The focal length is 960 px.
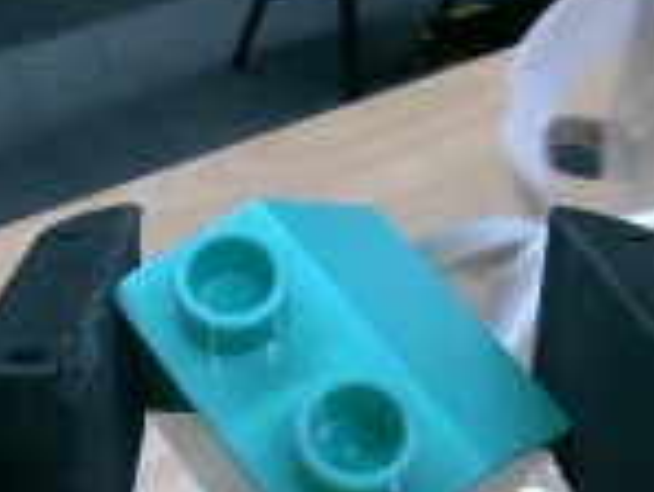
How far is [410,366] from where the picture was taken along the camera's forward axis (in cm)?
9.3

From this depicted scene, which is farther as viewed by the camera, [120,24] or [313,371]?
[120,24]

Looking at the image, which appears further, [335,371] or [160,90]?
[160,90]

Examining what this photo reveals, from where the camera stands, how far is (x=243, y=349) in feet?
0.30

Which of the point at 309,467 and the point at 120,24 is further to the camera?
the point at 120,24

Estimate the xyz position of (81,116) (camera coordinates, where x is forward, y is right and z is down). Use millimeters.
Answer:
(1581, -409, -212)

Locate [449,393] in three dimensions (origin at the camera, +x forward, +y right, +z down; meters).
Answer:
(0.094, 0.012, 0.015)

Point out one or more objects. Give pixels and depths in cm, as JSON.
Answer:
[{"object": "teal plastic studded brick", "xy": [344, 406], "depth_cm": 9.0}]

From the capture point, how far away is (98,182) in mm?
1452

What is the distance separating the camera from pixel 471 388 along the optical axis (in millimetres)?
96

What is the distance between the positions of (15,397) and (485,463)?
43 millimetres

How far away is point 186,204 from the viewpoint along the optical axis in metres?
0.42

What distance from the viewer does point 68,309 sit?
0.09 metres

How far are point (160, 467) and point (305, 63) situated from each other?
1419mm

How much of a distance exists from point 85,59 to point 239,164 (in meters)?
1.35

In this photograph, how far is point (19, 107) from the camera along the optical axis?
1.60m

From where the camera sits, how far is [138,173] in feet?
4.82

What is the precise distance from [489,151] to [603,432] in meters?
0.37
